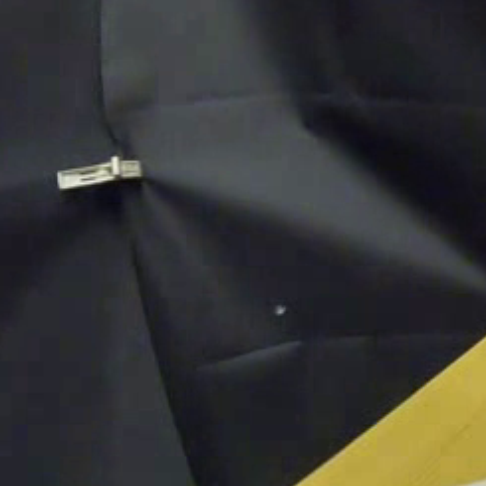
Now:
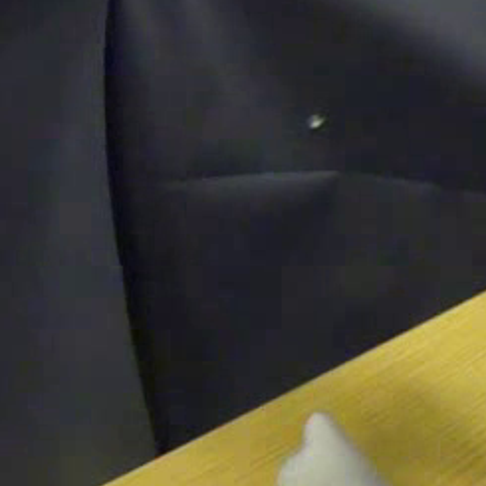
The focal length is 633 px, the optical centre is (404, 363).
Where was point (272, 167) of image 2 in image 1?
[260, 343]
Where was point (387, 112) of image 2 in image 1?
[325, 293]
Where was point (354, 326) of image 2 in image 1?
[339, 438]
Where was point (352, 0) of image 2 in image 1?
[285, 226]
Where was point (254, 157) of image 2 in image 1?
[247, 338]
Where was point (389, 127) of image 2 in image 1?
[329, 303]
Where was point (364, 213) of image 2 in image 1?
[327, 361]
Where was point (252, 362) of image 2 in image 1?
[275, 477]
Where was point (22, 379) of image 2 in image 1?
out of view
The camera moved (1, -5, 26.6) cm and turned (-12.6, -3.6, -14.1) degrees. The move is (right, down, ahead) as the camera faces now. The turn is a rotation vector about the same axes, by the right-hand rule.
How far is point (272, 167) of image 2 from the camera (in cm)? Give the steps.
In image 1: (260, 343)
Lens distortion: too large to triangulate
Depth by eye ≈ 50.5 cm
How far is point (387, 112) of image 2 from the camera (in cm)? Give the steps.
In image 1: (325, 293)
Lens distortion: too large to triangulate
Depth by eye ≈ 47.0 cm
